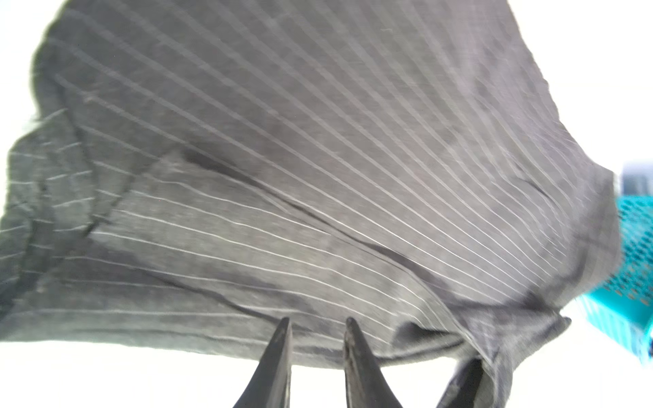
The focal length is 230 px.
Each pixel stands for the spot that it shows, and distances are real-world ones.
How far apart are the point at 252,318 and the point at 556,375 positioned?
31.81 inches

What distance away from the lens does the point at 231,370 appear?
161mm

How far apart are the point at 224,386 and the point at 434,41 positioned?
0.909ft

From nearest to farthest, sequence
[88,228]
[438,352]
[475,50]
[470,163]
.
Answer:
[88,228] → [475,50] → [470,163] → [438,352]

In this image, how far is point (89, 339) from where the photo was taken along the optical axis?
0.110 meters

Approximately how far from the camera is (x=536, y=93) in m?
0.244

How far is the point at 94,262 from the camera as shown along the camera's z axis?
0.111 metres

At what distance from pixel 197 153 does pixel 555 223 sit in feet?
1.498

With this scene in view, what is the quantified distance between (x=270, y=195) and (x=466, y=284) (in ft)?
0.857

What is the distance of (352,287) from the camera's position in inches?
7.54

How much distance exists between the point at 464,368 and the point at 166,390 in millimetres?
348

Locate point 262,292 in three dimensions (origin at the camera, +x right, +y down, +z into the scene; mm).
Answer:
(-41, 58, 157)

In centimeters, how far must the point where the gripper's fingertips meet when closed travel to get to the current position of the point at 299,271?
7.4

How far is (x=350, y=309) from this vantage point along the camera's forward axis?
19.5 cm

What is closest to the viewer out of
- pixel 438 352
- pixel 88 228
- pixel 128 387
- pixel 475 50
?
pixel 88 228

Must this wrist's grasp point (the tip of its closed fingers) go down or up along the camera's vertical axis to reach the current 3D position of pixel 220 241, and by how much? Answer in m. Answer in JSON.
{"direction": "up", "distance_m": 0.028}

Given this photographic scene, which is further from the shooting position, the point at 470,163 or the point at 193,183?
the point at 470,163

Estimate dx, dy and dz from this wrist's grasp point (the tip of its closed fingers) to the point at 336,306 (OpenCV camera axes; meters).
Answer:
(0.013, 0.030, 0.095)

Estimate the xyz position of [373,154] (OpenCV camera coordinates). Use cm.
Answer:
(3.8, -3.3, 16.9)

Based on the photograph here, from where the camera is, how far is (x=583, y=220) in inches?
13.79

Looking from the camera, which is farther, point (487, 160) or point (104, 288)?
point (487, 160)

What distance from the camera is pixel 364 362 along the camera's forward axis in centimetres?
6.9

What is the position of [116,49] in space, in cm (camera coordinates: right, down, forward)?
(-8.8, -6.1, 9.8)

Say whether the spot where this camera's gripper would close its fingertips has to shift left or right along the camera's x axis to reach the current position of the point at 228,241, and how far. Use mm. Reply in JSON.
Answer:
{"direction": "left", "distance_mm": 55}

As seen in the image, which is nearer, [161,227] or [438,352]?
[161,227]

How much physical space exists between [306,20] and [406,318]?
241mm

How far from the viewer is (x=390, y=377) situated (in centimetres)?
25.2
